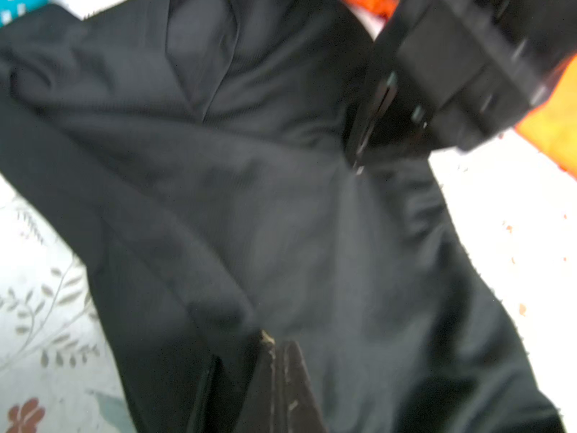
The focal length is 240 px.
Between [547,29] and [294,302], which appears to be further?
[294,302]

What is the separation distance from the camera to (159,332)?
0.118 meters

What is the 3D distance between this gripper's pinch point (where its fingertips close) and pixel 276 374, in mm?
21

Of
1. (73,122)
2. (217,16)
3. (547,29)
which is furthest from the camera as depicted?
(217,16)

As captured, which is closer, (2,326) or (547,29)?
(547,29)

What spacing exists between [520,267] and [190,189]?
0.242 metres

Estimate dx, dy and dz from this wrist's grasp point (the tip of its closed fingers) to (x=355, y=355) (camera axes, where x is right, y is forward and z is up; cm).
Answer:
(4.0, 3.7, -2.0)

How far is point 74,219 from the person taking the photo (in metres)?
0.126

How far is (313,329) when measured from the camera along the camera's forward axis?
0.131m

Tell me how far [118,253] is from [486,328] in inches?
8.20

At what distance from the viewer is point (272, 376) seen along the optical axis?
7.5cm

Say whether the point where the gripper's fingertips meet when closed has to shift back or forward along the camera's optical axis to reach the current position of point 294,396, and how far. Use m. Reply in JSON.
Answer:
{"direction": "back", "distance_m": 0.029}

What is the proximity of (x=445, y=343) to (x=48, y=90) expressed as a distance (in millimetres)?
270

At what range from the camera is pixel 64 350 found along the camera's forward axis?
0.119 meters

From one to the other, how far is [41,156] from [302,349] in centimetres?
16.9

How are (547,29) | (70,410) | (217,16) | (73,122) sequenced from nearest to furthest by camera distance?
(547,29), (70,410), (73,122), (217,16)

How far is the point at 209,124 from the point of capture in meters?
0.156

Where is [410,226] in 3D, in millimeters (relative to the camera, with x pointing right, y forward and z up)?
(79, 164, -6)

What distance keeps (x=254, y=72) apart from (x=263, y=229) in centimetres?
11.0

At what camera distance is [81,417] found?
0.113 m

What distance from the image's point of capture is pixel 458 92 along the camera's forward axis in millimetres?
88

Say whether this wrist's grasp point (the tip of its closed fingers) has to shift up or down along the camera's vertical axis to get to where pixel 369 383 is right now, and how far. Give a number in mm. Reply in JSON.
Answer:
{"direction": "down", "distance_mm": 32}

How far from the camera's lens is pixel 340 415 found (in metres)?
0.122

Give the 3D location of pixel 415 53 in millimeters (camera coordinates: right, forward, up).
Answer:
(47, 93, 57)

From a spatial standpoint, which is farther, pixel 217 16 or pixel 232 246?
pixel 217 16

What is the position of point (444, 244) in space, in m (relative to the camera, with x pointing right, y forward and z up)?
(0.101, 0.162, -0.017)

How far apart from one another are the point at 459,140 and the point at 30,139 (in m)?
0.207
